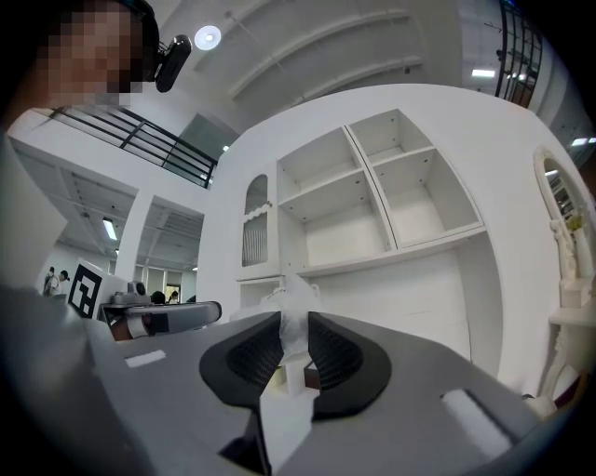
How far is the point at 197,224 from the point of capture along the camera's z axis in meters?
2.304

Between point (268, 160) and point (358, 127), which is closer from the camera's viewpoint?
point (358, 127)

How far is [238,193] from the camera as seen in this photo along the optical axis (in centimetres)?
141.2

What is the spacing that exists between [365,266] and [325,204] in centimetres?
33.4

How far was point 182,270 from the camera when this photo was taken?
16.879ft

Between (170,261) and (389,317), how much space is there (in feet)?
21.118

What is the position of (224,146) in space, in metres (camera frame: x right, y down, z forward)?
(-1.807, -2.269, 2.868)

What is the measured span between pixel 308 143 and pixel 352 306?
0.826 meters

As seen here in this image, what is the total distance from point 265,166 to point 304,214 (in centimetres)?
37.2

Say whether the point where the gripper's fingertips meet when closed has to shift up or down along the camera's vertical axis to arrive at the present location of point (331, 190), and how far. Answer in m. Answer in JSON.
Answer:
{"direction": "up", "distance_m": 0.255}

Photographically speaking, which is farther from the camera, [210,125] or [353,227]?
[210,125]

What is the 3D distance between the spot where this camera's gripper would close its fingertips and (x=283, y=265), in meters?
0.452

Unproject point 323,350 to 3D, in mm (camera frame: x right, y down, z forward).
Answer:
(18, 78, 82)

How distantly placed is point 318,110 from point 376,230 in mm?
1393

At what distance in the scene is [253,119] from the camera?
2646mm

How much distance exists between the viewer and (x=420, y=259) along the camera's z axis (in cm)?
47.1

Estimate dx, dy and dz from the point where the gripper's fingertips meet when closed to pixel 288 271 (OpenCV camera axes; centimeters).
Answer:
(-3.5, 8.1, 46.0)

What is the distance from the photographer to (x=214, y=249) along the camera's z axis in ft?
4.626

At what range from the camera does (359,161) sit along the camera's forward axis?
18.61 inches

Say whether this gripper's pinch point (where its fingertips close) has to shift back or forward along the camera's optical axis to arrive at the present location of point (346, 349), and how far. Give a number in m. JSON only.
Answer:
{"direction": "back", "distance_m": 0.044}

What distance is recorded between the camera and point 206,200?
6.339 ft

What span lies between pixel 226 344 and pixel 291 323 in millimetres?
60

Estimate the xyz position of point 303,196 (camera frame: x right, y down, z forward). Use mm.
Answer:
(20, -180, 590)

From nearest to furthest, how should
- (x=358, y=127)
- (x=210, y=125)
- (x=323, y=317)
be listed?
(x=323, y=317), (x=358, y=127), (x=210, y=125)

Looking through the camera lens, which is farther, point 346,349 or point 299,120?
point 299,120

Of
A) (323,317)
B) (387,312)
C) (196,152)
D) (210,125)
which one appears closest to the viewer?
(323,317)

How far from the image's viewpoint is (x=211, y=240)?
1.503 m
